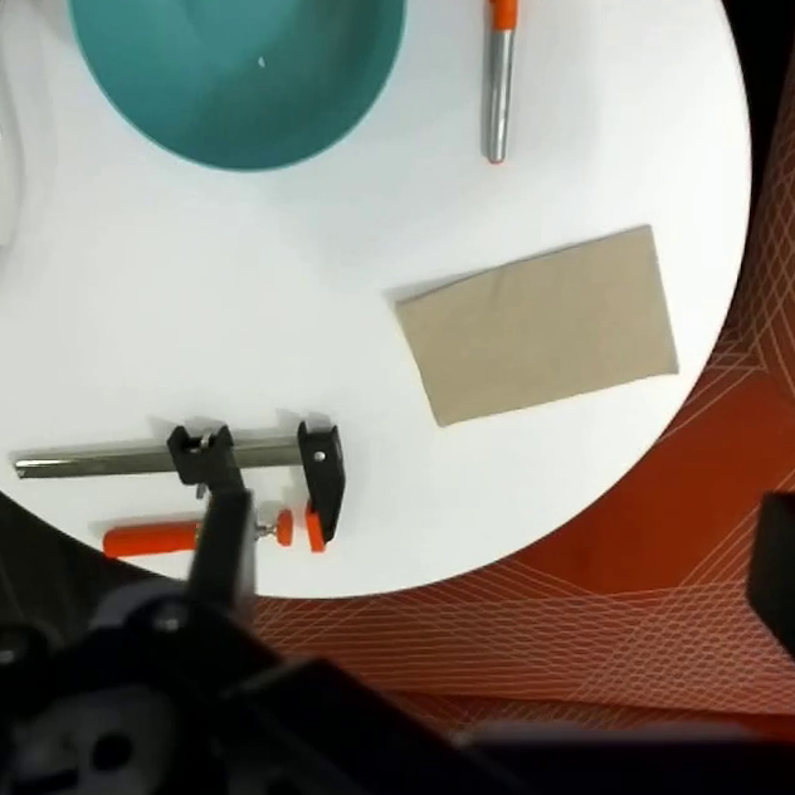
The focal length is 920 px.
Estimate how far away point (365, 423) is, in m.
0.668
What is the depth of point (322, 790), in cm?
8.3
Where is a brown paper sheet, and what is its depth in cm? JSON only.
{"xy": [541, 326], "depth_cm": 61.3}
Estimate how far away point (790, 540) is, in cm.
14.6
